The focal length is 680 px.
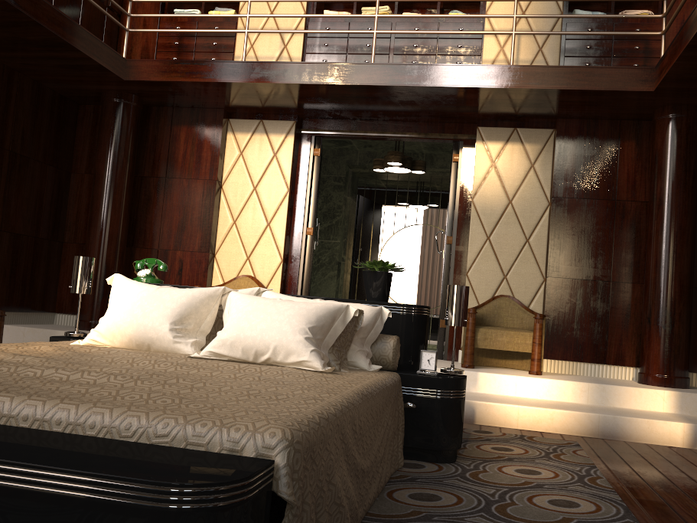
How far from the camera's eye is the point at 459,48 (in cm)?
552

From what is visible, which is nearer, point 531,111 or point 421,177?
point 531,111

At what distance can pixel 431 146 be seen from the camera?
675 centimetres

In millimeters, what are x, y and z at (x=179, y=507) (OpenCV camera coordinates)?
(-255, 371, 1029)

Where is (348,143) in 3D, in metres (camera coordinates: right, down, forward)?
(0.00, -1.20, 6.93)

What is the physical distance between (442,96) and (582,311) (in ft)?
6.20

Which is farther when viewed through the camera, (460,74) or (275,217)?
(275,217)

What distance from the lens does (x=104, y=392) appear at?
1494 millimetres

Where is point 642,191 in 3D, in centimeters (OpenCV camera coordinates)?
(217, -52, 499)

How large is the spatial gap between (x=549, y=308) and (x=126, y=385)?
3.96 metres

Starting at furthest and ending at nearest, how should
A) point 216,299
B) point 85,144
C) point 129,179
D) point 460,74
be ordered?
point 85,144, point 129,179, point 460,74, point 216,299

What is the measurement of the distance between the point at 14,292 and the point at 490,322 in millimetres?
3680

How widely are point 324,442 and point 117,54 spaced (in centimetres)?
441

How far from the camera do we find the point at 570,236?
5.06 meters

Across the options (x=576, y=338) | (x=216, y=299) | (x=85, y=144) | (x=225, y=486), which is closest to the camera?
(x=225, y=486)

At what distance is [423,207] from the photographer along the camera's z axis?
24.1ft

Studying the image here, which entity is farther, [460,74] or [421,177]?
[421,177]

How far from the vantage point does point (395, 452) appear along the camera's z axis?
259cm

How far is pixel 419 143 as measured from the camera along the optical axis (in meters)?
6.67

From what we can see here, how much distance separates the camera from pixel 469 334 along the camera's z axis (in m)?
4.74

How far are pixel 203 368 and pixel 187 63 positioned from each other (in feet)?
11.8

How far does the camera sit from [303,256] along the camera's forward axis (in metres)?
5.72

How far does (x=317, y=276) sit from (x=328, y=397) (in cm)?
540
